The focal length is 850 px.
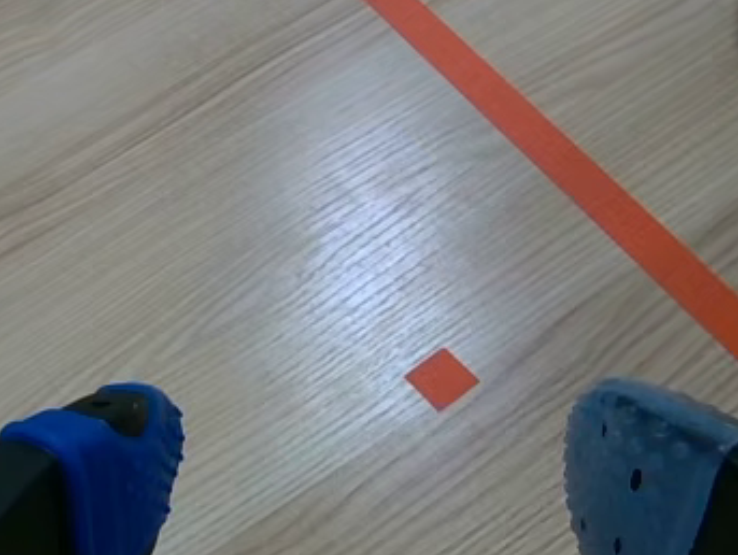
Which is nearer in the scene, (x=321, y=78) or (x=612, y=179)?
(x=612, y=179)

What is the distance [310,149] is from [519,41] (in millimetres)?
105

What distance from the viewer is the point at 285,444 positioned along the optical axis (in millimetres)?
303

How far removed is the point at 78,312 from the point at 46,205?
0.057m

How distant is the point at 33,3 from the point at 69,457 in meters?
0.375

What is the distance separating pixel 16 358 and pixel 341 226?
0.459ft

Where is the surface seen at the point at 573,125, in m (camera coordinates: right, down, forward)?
(0.084, -0.062, 0.366)

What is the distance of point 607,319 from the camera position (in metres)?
0.323

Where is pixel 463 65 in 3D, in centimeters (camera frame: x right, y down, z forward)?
(4.0, -9.1, 38.5)

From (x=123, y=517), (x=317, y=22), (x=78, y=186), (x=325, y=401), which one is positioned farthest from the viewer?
(x=317, y=22)

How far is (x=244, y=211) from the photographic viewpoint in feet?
1.159

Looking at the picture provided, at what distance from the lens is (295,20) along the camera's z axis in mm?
403

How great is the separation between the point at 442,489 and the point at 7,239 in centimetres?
20.9

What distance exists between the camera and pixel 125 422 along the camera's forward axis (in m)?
0.116

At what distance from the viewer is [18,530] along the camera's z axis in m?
0.092

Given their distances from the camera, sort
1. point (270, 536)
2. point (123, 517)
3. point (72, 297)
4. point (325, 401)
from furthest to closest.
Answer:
point (72, 297)
point (325, 401)
point (270, 536)
point (123, 517)

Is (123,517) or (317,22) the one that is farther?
(317,22)

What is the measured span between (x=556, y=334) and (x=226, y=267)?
131 millimetres

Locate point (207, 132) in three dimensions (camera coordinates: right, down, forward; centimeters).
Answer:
(-7.1, -6.3, 37.4)

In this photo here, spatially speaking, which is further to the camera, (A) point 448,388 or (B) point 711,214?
(B) point 711,214

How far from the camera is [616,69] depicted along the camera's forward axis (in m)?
0.379

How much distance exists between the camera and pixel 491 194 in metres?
0.352

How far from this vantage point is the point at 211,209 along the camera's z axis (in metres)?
0.355
